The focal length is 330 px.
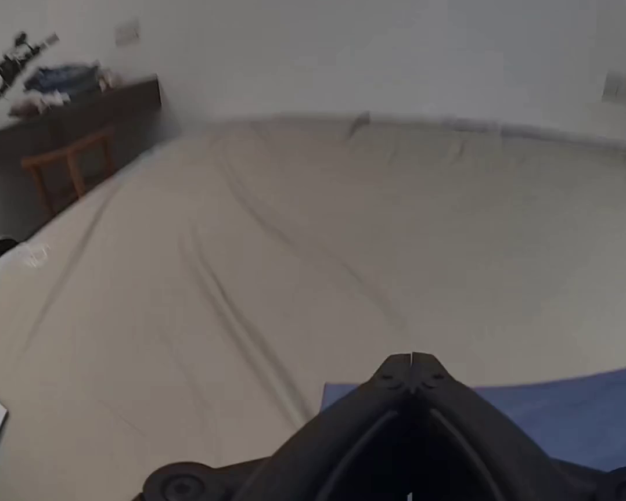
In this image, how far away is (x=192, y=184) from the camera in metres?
0.770

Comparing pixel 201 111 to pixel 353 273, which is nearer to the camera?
pixel 353 273

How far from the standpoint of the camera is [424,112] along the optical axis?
110.5 centimetres

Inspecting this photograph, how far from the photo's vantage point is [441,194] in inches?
24.16

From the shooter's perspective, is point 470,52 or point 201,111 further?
point 201,111

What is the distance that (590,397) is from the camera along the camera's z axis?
22.4 centimetres

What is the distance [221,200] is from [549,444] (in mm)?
670

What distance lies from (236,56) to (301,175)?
78.9cm

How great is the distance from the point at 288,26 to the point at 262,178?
2.371 feet

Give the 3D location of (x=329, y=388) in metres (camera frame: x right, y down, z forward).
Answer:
(0.010, 0.134, 0.308)

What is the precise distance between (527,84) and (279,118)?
97.2 centimetres

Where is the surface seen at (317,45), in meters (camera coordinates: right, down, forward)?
(-0.023, -0.745, 1.070)

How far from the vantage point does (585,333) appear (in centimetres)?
28.6

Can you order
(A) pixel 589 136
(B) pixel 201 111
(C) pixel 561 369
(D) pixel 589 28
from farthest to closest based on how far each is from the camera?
(B) pixel 201 111 > (A) pixel 589 136 > (D) pixel 589 28 > (C) pixel 561 369

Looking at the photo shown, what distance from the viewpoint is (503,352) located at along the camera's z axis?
30.0 cm

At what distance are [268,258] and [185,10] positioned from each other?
1.265 metres

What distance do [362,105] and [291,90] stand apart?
0.936 ft

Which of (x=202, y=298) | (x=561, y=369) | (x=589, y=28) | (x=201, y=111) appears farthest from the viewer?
(x=201, y=111)

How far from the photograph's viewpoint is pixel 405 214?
56.4cm

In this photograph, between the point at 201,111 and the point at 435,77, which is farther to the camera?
the point at 201,111

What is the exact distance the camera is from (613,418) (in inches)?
7.74

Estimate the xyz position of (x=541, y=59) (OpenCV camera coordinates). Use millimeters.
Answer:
(791, -702, 849)

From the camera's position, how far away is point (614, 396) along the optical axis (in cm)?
21.3
